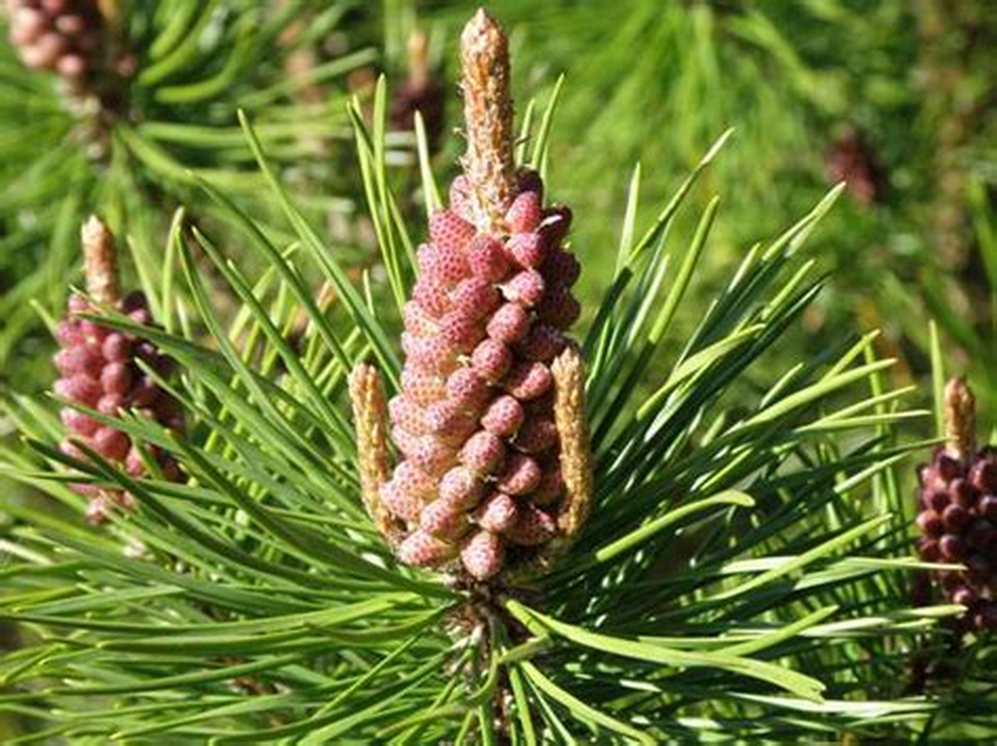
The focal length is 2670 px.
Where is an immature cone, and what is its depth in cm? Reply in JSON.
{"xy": [491, 356], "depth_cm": 33.1}
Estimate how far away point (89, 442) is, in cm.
38.7
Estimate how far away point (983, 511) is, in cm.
37.9
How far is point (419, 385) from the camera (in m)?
0.34
